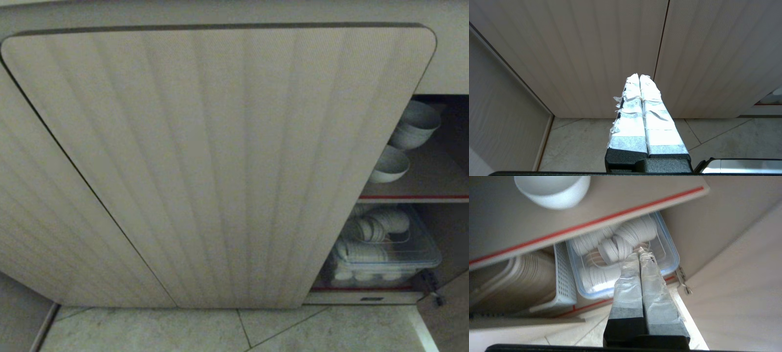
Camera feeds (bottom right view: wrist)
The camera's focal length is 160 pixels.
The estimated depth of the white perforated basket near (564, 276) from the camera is 0.554 meters.
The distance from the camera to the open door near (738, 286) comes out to 0.288 meters.
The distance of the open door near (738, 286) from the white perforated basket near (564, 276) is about 0.501 meters.
